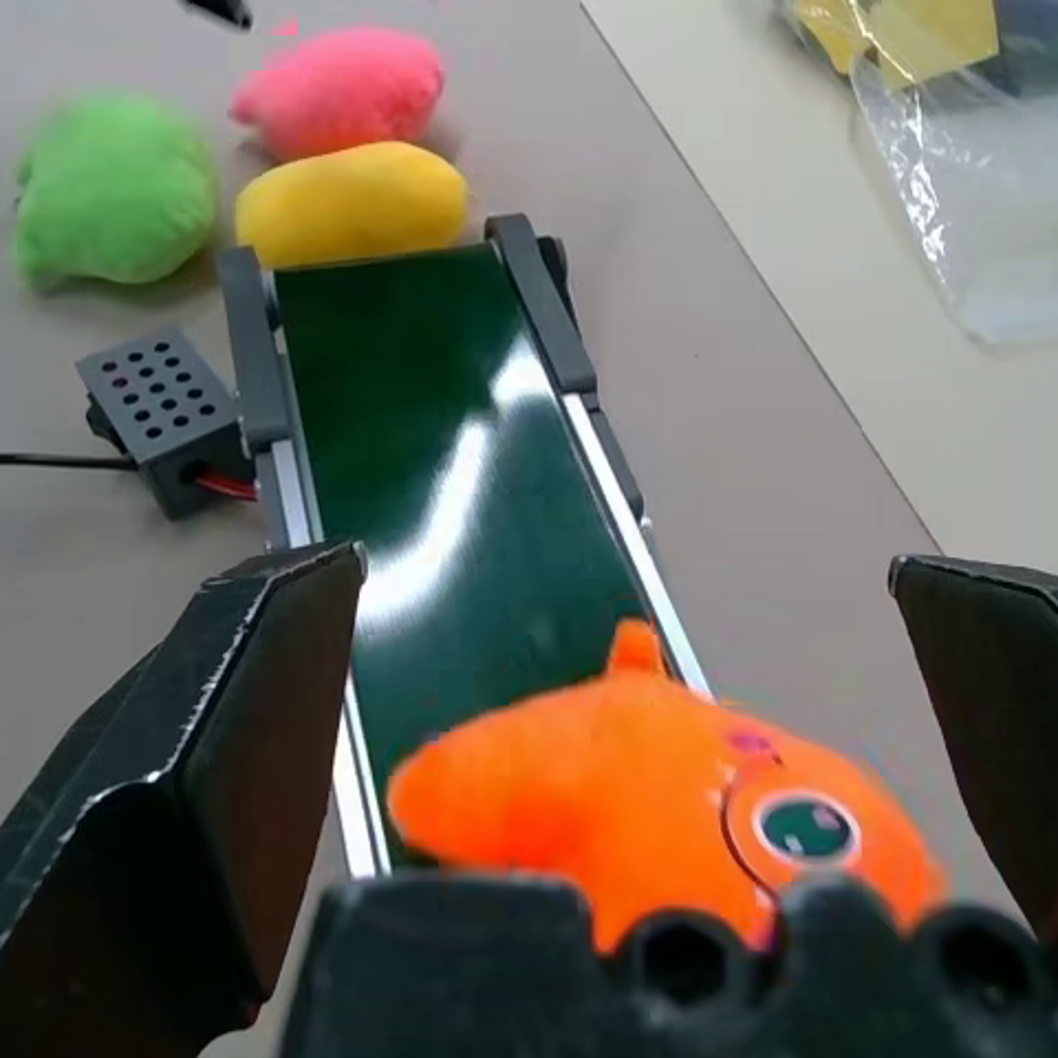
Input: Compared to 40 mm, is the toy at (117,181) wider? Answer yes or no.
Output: Yes.
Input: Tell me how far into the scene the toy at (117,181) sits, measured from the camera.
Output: Roughly 345 mm.
